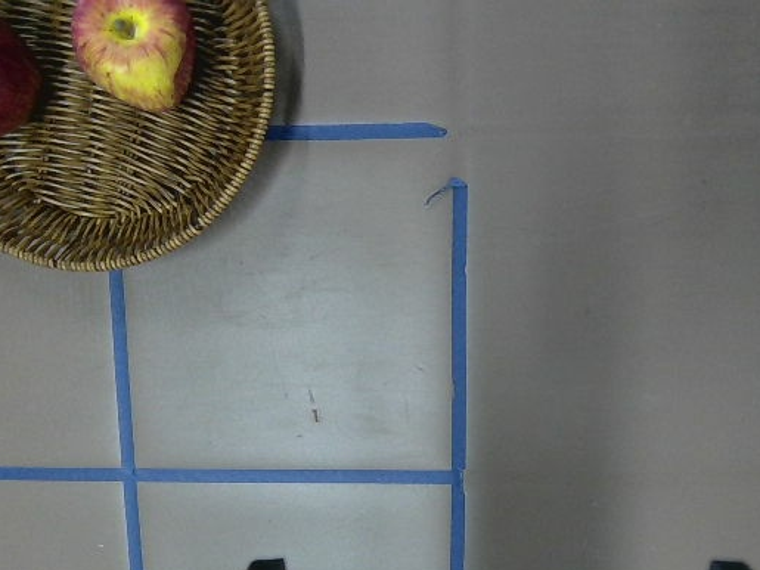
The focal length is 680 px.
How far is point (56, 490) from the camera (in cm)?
49.0
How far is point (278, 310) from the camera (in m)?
0.467
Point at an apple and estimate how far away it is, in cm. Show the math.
Location: (133, 45)
Opposite edges: (76, 56), (192, 56)
Apparent span = 192 - 76 = 116 px
Actual span ≈ 6.4 cm
Distance = focal length * actual span / apparent span = 680 * 6.4 / 116 = 37.5 cm
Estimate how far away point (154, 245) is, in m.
0.429
